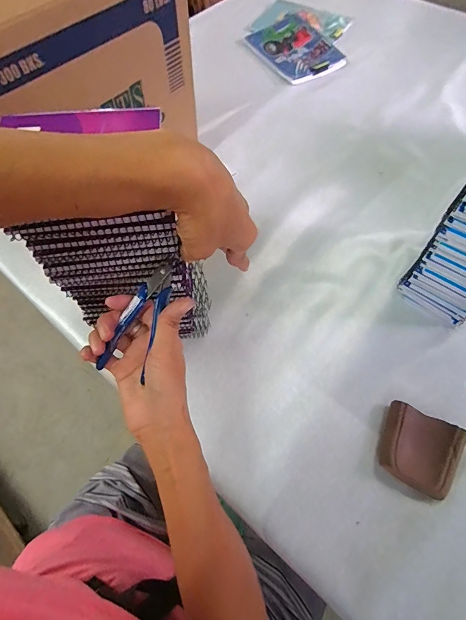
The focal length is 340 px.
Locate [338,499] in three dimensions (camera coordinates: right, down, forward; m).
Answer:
(0.127, 0.230, 0.401)

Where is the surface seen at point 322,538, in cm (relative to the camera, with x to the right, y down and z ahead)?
(10.2, 26.4, 37.8)

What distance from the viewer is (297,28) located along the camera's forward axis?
92.9 cm

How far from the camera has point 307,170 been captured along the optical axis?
0.70 meters

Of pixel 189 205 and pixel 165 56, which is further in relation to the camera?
pixel 165 56

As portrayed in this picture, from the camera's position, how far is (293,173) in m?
0.70

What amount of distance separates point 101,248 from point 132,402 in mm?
143

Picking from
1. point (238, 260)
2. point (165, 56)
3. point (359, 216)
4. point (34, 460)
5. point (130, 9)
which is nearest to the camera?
point (238, 260)

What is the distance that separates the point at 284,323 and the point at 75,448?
3.768 ft

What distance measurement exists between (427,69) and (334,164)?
1.537 ft

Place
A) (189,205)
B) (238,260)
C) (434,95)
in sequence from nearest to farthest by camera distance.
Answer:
(189,205), (238,260), (434,95)

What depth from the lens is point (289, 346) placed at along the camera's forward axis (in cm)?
50.5

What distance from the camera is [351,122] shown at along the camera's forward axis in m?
0.77

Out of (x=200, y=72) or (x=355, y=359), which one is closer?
(x=355, y=359)

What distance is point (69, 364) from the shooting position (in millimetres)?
1371

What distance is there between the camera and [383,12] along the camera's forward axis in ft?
3.44

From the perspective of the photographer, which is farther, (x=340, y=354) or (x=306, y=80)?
(x=306, y=80)

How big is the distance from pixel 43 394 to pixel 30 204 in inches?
54.19

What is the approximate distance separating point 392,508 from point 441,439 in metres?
0.10

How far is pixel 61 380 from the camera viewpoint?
4.444 feet

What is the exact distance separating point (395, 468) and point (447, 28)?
122.7 cm

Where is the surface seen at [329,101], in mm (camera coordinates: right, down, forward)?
(215, -463, 805)

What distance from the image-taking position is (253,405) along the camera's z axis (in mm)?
457
